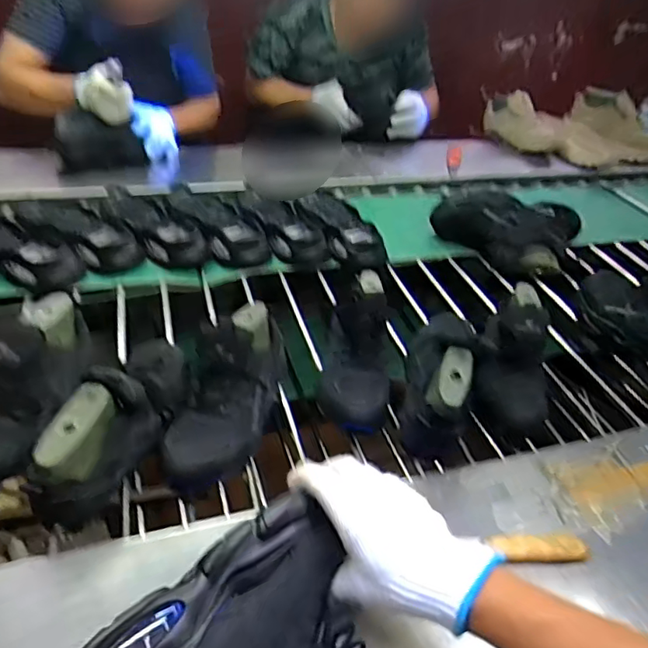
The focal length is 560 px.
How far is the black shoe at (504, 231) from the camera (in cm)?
113.5
